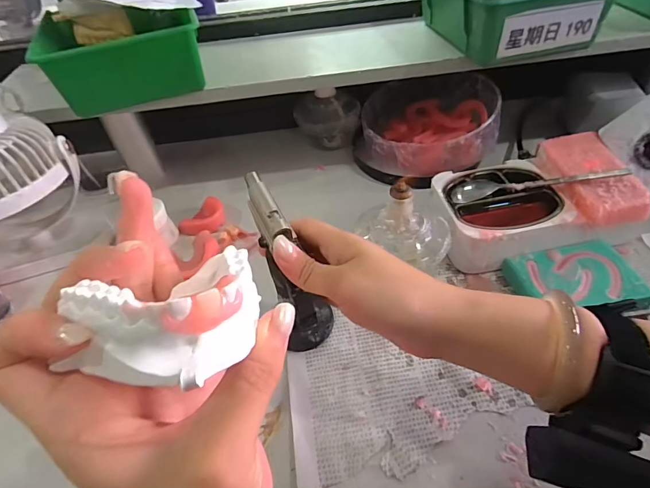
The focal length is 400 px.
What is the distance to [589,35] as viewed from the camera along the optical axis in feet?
1.414

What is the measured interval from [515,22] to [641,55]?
328 mm

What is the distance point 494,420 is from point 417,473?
75 millimetres

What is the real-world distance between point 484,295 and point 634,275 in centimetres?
24.2

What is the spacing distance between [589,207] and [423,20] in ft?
1.085

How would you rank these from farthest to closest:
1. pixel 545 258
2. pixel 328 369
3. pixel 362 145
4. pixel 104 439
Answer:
pixel 362 145 → pixel 545 258 → pixel 328 369 → pixel 104 439

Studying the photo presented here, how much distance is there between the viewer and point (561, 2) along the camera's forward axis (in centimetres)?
39.6

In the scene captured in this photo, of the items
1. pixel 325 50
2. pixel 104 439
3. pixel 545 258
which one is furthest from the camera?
pixel 325 50

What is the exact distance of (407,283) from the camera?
233 mm

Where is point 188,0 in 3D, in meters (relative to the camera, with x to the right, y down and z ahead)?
(-0.148, -0.264, 0.452)

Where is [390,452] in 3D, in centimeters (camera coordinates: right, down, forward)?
(4.9, 15.7, 29.7)

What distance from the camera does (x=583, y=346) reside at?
214 millimetres

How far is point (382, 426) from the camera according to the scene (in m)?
0.310

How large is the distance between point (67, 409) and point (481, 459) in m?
0.274

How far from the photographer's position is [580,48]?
1.453ft

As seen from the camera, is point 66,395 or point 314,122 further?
point 314,122

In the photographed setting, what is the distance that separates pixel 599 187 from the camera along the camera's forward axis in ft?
1.302

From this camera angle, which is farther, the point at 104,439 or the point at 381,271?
the point at 381,271

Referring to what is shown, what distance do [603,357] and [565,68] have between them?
534 mm

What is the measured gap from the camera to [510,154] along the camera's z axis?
558mm

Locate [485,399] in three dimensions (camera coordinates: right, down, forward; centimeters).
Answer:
(13.1, 12.6, 31.9)

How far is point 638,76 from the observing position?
59.2 centimetres

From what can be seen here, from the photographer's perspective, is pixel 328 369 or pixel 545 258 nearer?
pixel 328 369
